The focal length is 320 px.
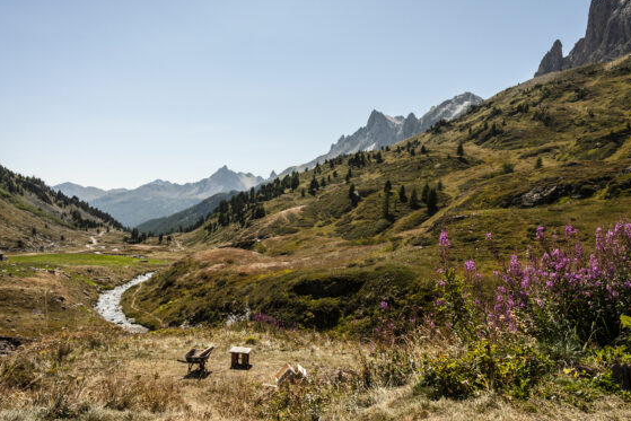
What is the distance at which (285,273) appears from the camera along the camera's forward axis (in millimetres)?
40913

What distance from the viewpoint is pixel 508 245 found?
29.2 meters

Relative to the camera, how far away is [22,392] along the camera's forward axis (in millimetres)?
9123

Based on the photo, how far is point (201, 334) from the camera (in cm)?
2400

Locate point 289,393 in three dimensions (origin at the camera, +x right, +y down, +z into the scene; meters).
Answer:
(-0.76, 5.59, 9.92)

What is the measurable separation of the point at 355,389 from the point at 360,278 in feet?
59.1

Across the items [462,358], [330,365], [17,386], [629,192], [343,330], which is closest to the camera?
[462,358]

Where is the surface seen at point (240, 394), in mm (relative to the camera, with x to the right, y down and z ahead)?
(-2411, 6041, 10729)

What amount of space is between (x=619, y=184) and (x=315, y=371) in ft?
183

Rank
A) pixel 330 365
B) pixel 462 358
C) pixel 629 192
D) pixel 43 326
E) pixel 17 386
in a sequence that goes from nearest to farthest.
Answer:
1. pixel 462 358
2. pixel 17 386
3. pixel 330 365
4. pixel 43 326
5. pixel 629 192

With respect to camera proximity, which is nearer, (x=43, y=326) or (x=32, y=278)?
(x=43, y=326)

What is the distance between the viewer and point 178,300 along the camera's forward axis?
48848 millimetres

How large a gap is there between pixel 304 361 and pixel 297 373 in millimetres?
3599

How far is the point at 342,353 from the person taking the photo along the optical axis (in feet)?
54.6

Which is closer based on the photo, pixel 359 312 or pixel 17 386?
pixel 17 386

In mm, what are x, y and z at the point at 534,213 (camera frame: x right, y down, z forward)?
(26757, 457, 38079)

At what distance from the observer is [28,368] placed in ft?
39.8

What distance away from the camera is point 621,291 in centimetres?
880

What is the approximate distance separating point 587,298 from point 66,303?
2155 inches

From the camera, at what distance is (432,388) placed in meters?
8.28

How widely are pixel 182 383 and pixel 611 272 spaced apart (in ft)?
50.1

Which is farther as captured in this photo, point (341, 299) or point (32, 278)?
point (32, 278)

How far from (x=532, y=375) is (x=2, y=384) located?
46.0ft
